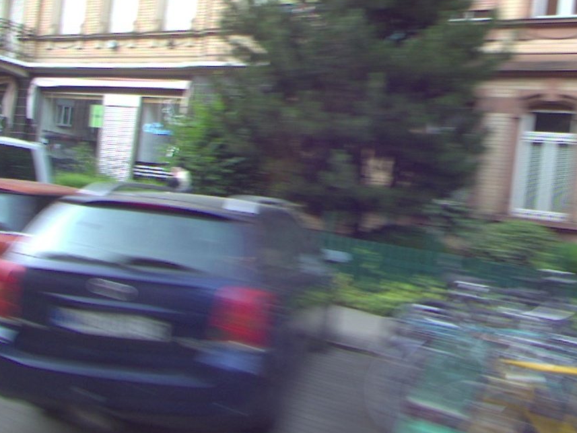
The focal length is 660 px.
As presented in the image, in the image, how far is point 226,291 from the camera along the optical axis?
364cm

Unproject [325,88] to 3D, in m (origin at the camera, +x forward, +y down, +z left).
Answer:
(11.30, -2.08, -0.65)

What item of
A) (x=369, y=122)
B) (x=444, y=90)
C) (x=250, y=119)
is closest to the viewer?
(x=369, y=122)

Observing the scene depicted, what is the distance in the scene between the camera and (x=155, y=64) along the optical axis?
1757 centimetres

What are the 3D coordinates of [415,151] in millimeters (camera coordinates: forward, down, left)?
(10087, -970, -1968)

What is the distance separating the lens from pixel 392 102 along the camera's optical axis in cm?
990

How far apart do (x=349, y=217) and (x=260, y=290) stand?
6.37 m

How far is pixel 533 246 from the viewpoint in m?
8.67

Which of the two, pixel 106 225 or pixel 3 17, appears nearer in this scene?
pixel 106 225

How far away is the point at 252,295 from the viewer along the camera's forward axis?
376 centimetres

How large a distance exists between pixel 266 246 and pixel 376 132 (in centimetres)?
622

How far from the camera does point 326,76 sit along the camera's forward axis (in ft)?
32.7

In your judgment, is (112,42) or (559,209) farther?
(112,42)

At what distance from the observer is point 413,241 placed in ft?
34.0

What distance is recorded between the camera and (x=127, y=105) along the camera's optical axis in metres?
18.4

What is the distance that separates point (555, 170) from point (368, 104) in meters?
4.17

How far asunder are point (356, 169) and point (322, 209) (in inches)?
33.4

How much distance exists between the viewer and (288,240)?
4.90 m

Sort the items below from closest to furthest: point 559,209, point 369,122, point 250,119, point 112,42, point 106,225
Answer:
point 106,225 < point 369,122 < point 250,119 < point 559,209 < point 112,42

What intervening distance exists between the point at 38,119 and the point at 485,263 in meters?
15.2

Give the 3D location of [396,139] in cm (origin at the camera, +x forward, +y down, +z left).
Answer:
(1007, -113, -166)

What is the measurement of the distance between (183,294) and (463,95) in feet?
24.4

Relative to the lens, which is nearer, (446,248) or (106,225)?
(106,225)
